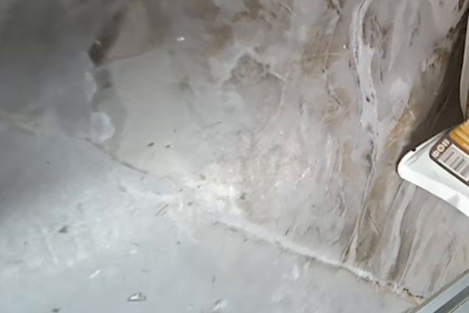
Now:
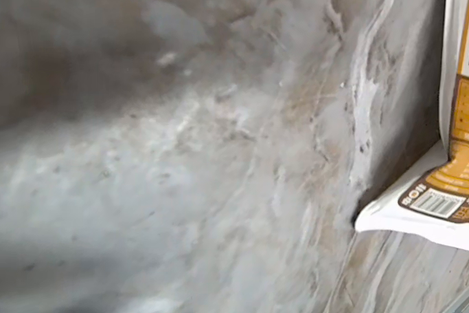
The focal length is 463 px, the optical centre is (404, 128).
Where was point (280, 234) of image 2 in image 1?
[309, 157]
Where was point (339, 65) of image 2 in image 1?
[340, 32]
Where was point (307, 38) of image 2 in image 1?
[313, 10]
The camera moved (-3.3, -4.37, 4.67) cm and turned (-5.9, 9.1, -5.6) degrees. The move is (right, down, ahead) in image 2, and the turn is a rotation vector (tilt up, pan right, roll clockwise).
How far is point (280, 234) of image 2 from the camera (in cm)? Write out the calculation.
Same point in image 1: (309, 157)
Lens distortion: small, but non-square pixels can throw off triangulation
Depth by eye ≈ 13.9 cm
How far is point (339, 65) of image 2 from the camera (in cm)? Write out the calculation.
Same point in image 1: (340, 32)
Lens distortion: small, but non-square pixels can throw off triangulation
Depth by eye ≈ 13.6 cm
